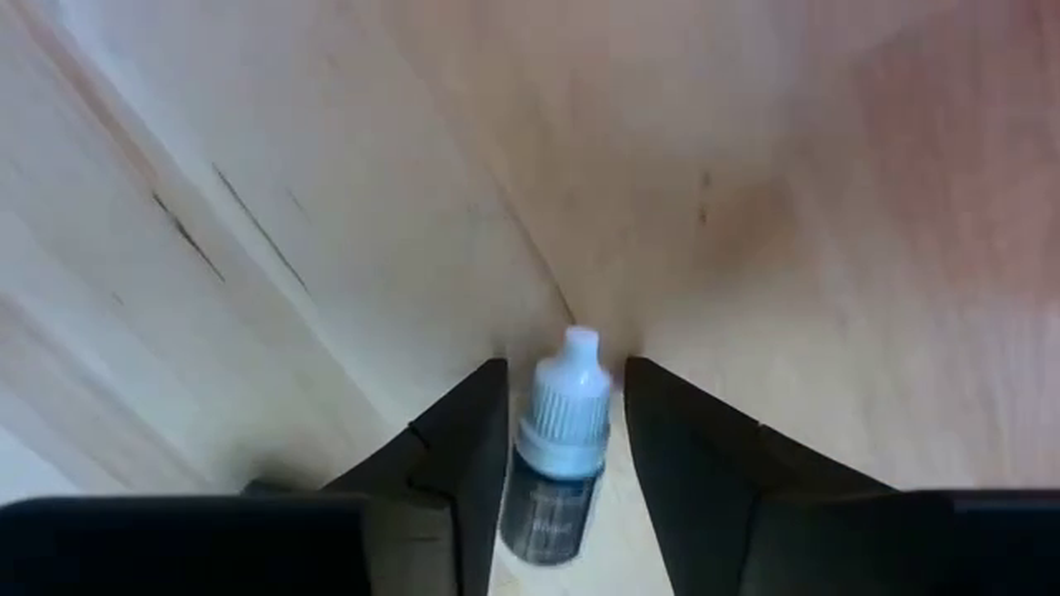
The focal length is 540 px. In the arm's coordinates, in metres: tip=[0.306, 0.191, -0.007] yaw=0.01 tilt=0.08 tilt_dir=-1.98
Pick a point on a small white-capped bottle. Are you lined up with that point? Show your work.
Small white-capped bottle: pixel (555, 447)
Where the gripper would land: (580, 386)
Gap right in the picture: about -0.005 m
Gap up in the picture: about -0.007 m
Picture right, in the arm's axes = (cos(yaw), sin(yaw)) = (cos(0.01), sin(0.01)) = (1.000, 0.010)
Picture up, in the arm's axes = (-sin(yaw), cos(yaw)) = (-0.010, 1.000)
Move = gap right * picture right + gap up * picture up = -0.005 * (1.000, 0.010) + (-0.007) * (-0.010, 1.000) = (-0.005, -0.007) m
Target = tip + move = (0.306, 0.191) + (-0.005, -0.007) = (0.301, 0.184) m
Distance to move = sqrt((-0.005)^2 + (-0.007)^2) = 0.009 m
Lined up (within 0.02 m)? 0.009 < 0.02, so yes
